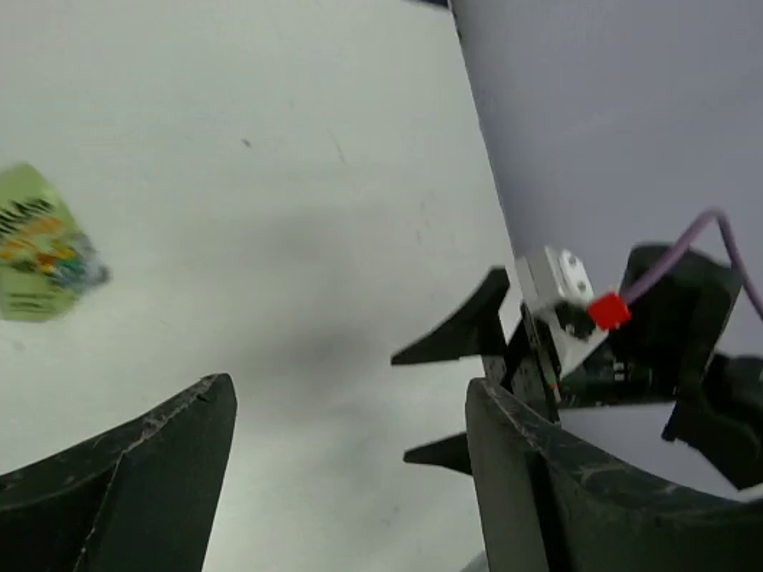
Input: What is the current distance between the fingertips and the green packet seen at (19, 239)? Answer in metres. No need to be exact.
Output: 0.31
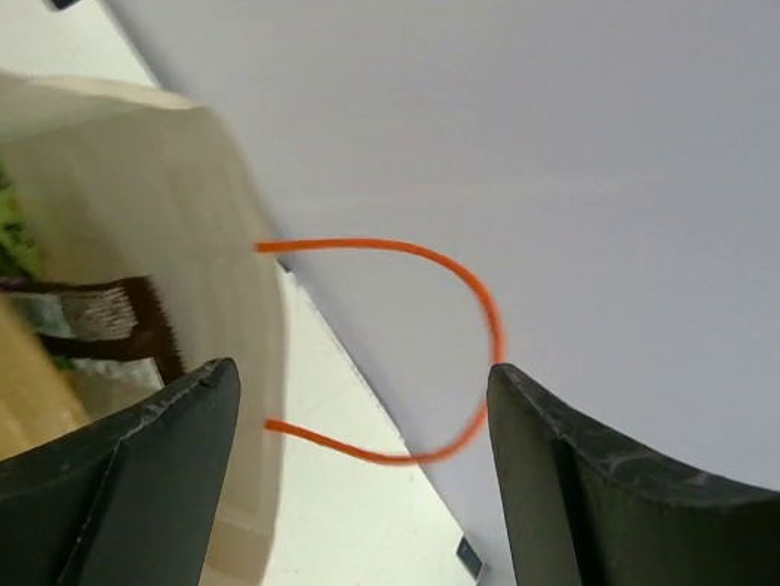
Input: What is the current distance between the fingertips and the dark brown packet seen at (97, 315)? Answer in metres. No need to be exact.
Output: 0.16
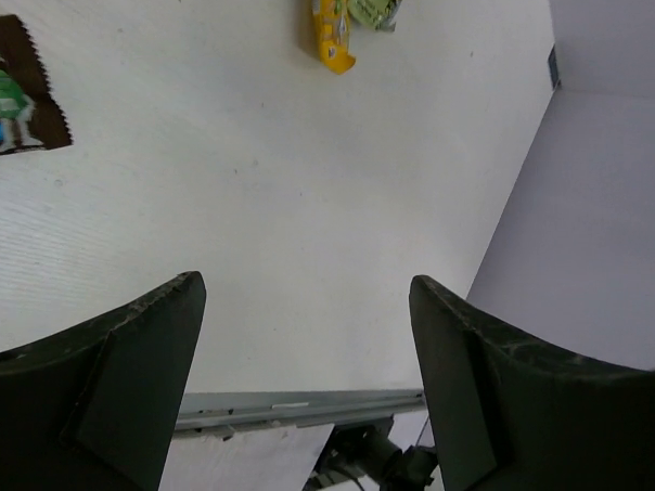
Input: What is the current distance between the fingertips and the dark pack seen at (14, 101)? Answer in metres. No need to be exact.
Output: 0.17
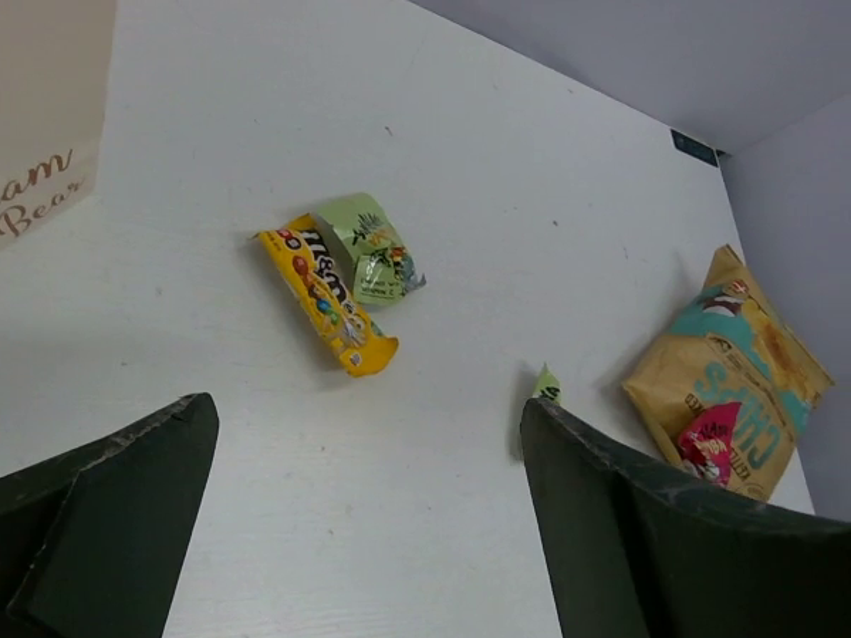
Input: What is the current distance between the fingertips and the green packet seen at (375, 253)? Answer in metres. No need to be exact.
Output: 0.28
